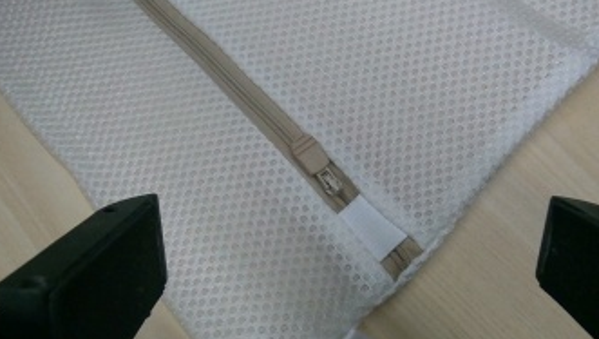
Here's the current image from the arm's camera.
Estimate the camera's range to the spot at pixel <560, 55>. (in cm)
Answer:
16cm or so.
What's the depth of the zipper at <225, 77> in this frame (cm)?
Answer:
About 18cm from the camera.
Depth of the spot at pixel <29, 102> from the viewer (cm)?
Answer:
That's 19cm.
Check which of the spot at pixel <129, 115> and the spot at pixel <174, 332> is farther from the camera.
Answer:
The spot at pixel <129, 115> is farther.
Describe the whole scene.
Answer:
A white mesh fabric bag lies flat on a pale wood-grain surface, with a beige zipper running diagonally across it. A short white band crosses the zipper near the bag's edge. Two black gripper fingers reach in from the left and right sides of the view.
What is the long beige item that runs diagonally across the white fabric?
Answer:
It is a zipper.
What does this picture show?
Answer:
It shows a white mesh bag with a beige zipper lying on a light wooden surface, between two dark gripper fingers.
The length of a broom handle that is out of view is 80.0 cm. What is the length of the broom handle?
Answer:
The broom handle is 80.0 cm long.
